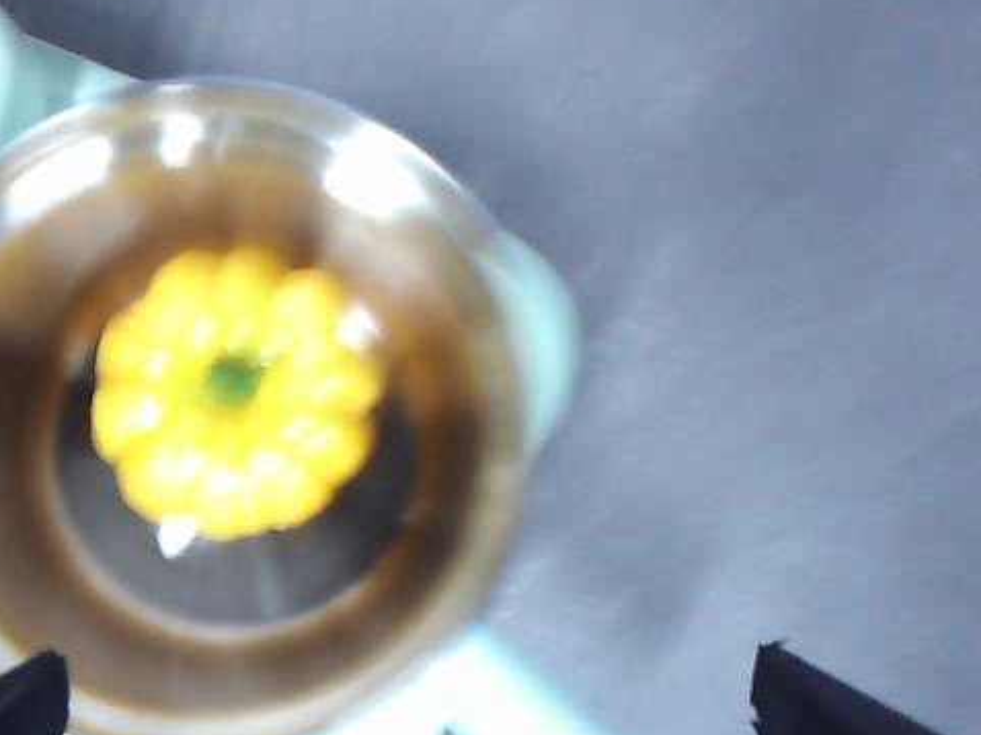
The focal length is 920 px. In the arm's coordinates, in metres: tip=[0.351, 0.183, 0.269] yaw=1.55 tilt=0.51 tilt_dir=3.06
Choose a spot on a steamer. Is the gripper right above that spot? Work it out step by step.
Steamer: at (452, 561)
Going straight down, the gripper lands at: (393, 638)
Gap right in the image ≈ 0.015 m
Gap up in the image ≈ 0.018 m
Image right, in the arm's axes = (cos(yaw), sin(yaw)) = (cos(1.55), sin(1.55)) = (0.021, 1.000)
Image up, in the arm's axes = (-sin(yaw), cos(yaw)) = (-1.000, 0.021)
Move = gap right * image right + gap up * image up = 0.015 * (0.021, 1.000) + 0.018 * (-1.000, 0.021) = (-0.018, 0.015) m
Goal = tip + move = (0.351, 0.183) + (-0.018, 0.015) = (0.333, 0.198) m
Distance to move = sqrt((-0.018)^2 + 0.015^2) = 0.023 m
Lined up (within 0.02 m)? 0.023 >= 0.02, so no
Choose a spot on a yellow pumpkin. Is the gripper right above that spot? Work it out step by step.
Yellow pumpkin: at (234, 387)
Going straight down, the gripper lands at: (393, 638)
Gap right in the image ≈ -0.043 m
Gap up in the image ≈ 0.064 m
Image right, in the arm's axes = (cos(yaw), sin(yaw)) = (cos(1.55), sin(1.55)) = (0.021, 1.000)
Image up, in the arm's axes = (-sin(yaw), cos(yaw)) = (-1.000, 0.021)
Move = gap right * image right + gap up * image up = -0.043 * (0.021, 1.000) + 0.064 * (-1.000, 0.021) = (-0.065, -0.042) m
Goal = tip + move = (0.351, 0.183) + (-0.065, -0.042) = (0.286, 0.141) m
Distance to move = sqrt((-0.065)^2 + (-0.042)^2) = 0.077 m
Lined up (within 0.02 m)? 0.077 >= 0.02, so no
